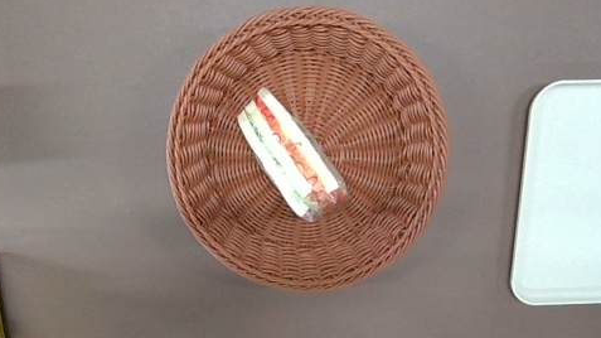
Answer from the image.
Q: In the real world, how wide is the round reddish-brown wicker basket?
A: around 0.291 m
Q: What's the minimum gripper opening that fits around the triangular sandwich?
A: around 0.056 m
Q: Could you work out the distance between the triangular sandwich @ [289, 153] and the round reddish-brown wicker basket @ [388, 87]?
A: around 0.144 m
